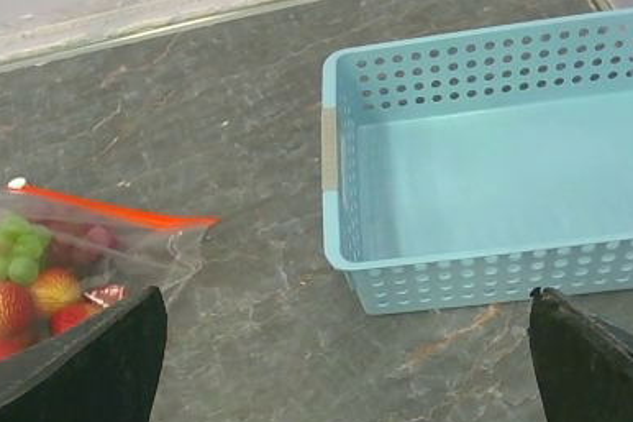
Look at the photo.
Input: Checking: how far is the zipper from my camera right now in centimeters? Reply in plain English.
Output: The range from the camera to the zipper is 51.1 cm.
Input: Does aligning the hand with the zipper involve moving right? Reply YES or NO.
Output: NO
